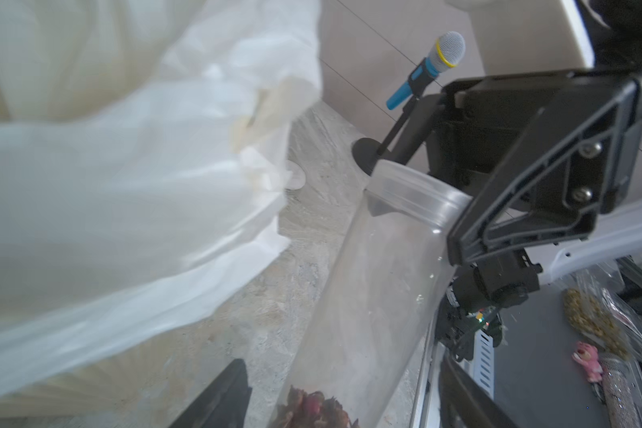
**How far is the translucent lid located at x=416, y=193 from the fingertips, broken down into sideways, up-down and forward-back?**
3.2 cm to the right / 4.1 cm up / 4.9 cm forward.

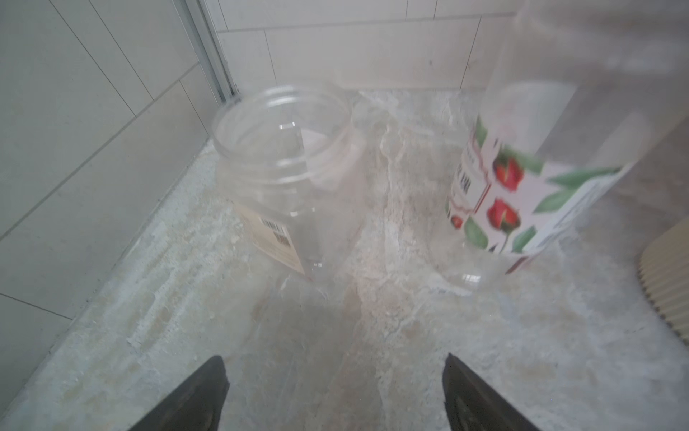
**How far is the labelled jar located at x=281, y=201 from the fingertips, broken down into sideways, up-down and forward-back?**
3.0 cm to the left / 3.9 cm up / 6.4 cm forward.

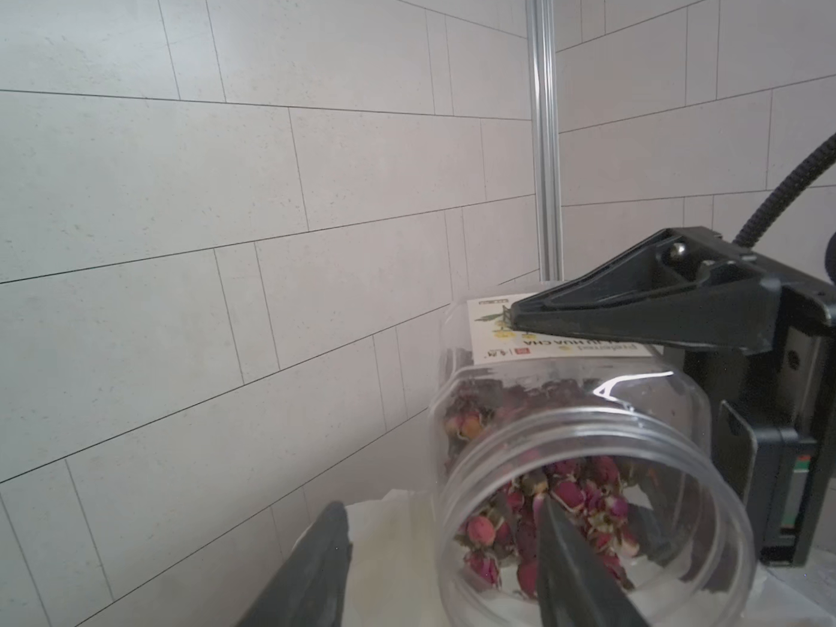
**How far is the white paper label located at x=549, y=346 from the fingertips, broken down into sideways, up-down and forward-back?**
3.7 cm to the right / 0.6 cm up / 5.5 cm forward.

